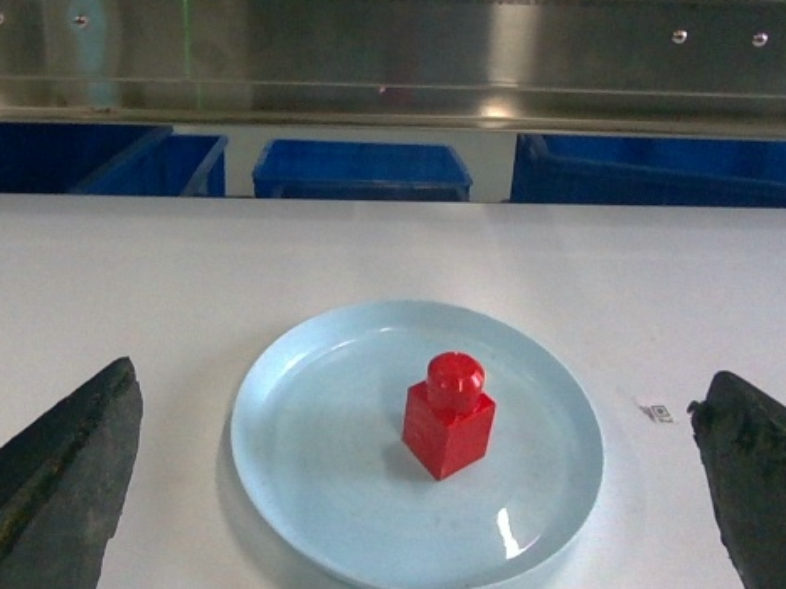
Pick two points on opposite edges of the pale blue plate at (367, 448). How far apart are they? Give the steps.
True span ≈ 17.7 cm
Opposite edges: (233, 448), (601, 448)
Span in the image = 601 - 233 = 368 px
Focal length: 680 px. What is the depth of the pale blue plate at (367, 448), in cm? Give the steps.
Distance from the camera = focal length × true span / span in the image = 680 × 17.7 / 368 = 32.7 cm
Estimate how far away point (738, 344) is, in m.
0.42
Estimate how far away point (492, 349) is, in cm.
39.2
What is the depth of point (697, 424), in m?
0.10
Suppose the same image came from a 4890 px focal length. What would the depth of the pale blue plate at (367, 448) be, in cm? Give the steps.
Distance from the camera = focal length × true span / span in the image = 4890 × 17.7 / 368 = 235.2 cm
